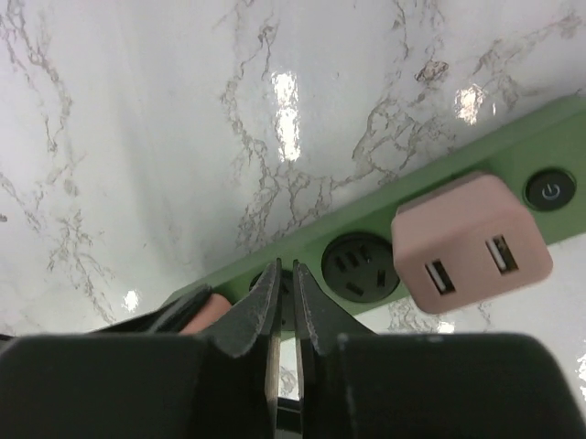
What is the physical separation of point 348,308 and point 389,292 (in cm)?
7.7

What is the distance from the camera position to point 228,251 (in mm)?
234

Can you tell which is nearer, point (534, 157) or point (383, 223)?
point (534, 157)

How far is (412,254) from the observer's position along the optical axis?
120 mm

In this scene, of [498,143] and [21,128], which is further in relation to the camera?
[21,128]

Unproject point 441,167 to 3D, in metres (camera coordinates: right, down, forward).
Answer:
(0.065, -0.023, 0.155)

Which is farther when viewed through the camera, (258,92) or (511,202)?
(258,92)

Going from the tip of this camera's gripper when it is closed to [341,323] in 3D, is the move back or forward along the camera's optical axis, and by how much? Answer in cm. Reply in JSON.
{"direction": "back", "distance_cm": 6.4}

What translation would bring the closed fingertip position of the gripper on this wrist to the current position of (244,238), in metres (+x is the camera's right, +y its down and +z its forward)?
(-0.027, -0.009, 0.077)

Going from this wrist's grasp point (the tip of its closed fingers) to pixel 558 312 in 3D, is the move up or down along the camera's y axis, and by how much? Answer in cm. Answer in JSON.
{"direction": "down", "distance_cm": 2.7}

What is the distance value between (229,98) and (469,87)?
11.7cm

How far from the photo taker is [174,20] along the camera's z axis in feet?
0.603

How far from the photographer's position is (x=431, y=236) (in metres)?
0.119

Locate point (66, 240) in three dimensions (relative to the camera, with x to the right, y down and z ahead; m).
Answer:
(-0.179, 0.016, 0.282)

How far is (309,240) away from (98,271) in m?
0.201

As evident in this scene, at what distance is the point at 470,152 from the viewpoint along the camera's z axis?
0.152 meters

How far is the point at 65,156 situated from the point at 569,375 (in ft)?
0.941

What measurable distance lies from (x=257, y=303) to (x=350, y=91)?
11.5 cm

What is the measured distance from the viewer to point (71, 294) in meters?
0.310

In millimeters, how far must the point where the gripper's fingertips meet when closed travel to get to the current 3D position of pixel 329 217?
49

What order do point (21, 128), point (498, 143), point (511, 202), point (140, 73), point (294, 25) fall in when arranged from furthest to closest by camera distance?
point (21, 128) > point (140, 73) > point (294, 25) > point (498, 143) > point (511, 202)

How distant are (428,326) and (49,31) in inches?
11.18

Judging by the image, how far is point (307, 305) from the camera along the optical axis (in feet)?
0.328

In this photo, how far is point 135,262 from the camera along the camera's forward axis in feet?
0.877

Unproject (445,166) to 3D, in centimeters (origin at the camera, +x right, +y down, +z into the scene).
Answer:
(6.6, -2.3, 15.4)

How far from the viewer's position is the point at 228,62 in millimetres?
184

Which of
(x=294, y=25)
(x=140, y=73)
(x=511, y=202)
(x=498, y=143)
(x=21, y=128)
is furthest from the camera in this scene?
(x=21, y=128)
